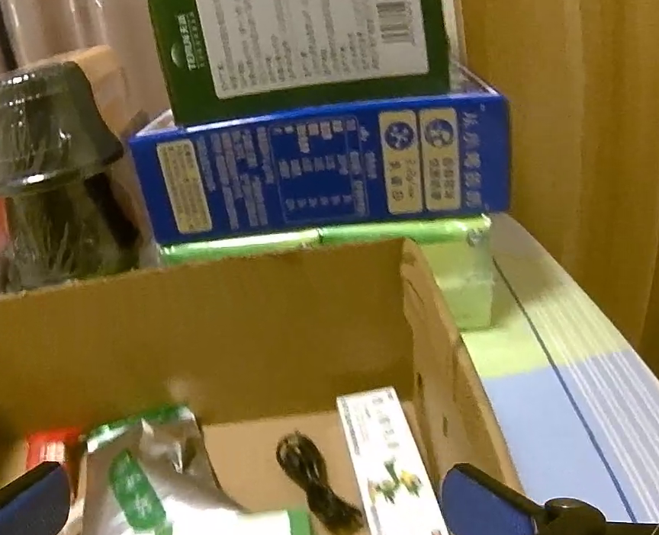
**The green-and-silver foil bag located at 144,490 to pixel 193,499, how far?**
Estimated: 2.8cm.

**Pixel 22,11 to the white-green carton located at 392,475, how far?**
Estimated: 139.4cm.

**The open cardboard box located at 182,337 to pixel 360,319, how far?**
Estimated: 11.3cm.

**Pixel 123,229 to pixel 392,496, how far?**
Estimated: 31.0cm.

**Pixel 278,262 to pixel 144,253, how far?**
Estimated: 19.0cm.

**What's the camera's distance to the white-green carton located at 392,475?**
The camera is 30.4cm from the white-green carton located at 392,475.

